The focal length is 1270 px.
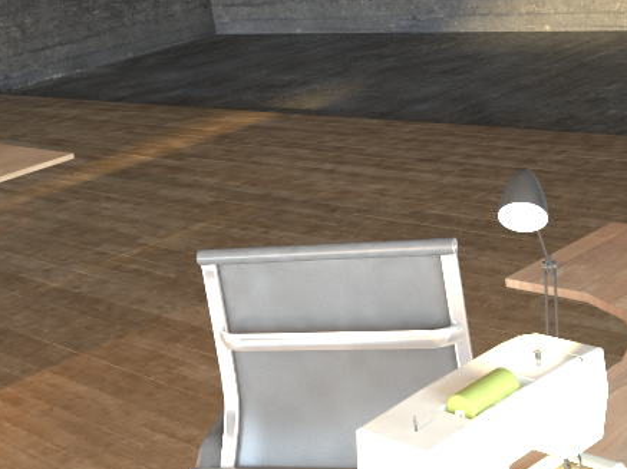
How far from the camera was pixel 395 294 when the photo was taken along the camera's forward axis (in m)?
2.09

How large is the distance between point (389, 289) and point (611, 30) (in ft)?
27.0

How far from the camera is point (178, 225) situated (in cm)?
611

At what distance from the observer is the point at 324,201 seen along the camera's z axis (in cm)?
613

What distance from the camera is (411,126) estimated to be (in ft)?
24.2

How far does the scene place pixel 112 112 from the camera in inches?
368

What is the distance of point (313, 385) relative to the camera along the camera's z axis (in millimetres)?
2187

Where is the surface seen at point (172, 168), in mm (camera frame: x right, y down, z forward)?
(-809, -376, 7294)

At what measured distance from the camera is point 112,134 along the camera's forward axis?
8.55m

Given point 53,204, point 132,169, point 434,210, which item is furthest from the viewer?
point 132,169

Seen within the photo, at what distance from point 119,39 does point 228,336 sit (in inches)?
425

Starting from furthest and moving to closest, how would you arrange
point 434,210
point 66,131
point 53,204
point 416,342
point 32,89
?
point 32,89
point 66,131
point 53,204
point 434,210
point 416,342

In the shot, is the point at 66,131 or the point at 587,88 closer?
the point at 587,88

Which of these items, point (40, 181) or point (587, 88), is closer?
point (40, 181)

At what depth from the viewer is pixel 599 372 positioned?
5.22ft

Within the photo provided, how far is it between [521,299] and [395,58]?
5858 mm

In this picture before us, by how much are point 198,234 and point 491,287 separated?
1.69m

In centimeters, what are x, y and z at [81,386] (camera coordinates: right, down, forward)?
(-79, 51, 438)

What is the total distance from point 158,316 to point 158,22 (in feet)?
27.5

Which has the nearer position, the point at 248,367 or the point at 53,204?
the point at 248,367

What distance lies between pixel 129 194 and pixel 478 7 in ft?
15.9

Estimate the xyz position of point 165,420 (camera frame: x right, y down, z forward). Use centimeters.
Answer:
(-46, 57, 402)

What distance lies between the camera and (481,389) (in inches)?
58.3
